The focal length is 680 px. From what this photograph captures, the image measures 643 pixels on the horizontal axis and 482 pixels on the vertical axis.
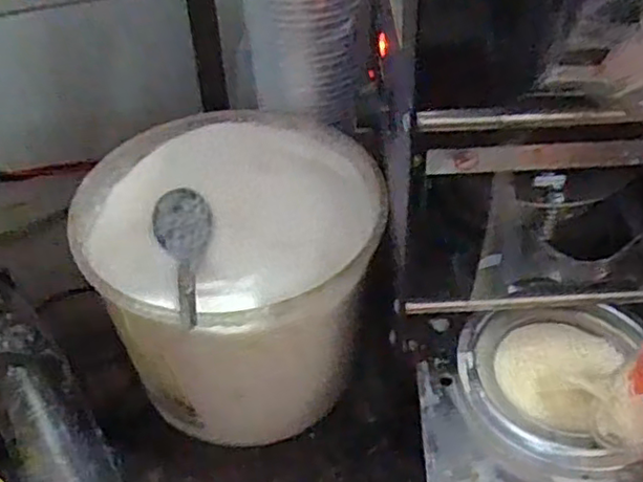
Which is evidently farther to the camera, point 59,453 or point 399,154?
point 59,453

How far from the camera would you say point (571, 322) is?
0.428 metres

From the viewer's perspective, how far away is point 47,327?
2.862ft

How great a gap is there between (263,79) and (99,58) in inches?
12.54

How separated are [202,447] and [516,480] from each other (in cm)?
25.2

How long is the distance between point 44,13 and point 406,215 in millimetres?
524

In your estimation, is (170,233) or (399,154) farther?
(170,233)

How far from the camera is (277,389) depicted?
18.35 inches

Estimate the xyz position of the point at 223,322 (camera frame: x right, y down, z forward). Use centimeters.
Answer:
(-5.6, 4.7, 39.0)

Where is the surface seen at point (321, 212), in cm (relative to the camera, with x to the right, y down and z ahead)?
(0.0, -2.1, 48.8)

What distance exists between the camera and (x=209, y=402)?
46.6 centimetres

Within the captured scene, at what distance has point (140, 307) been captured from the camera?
15.64 inches

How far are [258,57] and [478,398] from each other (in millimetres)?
311

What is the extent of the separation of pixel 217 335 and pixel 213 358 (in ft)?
0.098

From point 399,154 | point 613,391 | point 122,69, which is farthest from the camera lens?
point 122,69

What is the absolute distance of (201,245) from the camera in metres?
0.482

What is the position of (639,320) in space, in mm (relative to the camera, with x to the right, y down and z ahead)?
(199, 50, 426)

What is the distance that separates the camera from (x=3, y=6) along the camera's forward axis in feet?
2.320

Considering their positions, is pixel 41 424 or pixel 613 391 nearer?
pixel 613 391

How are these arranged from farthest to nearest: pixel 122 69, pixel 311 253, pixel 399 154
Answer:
pixel 122 69 > pixel 311 253 > pixel 399 154

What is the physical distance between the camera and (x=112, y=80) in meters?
0.795

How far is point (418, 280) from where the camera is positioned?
1.348 feet
